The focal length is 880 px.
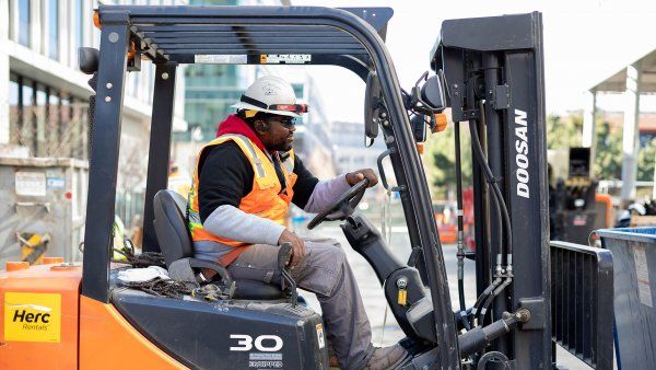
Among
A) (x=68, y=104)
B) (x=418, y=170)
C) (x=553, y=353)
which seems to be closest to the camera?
(x=418, y=170)

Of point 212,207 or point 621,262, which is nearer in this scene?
point 212,207

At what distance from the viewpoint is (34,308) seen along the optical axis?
3889mm

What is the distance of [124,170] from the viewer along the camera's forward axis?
92.0ft

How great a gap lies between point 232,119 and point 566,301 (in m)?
2.07

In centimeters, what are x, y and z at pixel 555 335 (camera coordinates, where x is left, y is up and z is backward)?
(-128, -84, -492)

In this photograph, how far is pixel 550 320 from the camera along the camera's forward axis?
4215 mm

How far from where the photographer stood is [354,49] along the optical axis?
482cm

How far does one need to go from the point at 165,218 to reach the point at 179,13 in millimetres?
1072

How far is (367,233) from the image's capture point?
4.37 meters

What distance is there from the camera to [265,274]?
4.25 metres

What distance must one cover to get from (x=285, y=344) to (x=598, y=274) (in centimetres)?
159

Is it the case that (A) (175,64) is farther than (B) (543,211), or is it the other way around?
(A) (175,64)

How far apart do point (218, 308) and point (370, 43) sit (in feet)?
4.40

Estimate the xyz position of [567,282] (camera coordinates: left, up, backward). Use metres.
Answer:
(-1.31, -0.53, -4.79)

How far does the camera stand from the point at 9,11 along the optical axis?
23.0m

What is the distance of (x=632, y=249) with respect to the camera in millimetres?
5066

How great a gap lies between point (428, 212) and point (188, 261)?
1.23 meters

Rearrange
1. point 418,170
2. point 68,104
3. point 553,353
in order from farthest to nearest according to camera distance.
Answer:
1. point 68,104
2. point 553,353
3. point 418,170

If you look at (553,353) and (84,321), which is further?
(553,353)

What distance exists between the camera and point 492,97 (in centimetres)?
428

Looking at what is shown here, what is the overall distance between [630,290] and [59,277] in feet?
10.6

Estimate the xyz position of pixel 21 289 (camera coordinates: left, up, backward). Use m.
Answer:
(1.37, -0.47, -3.93)
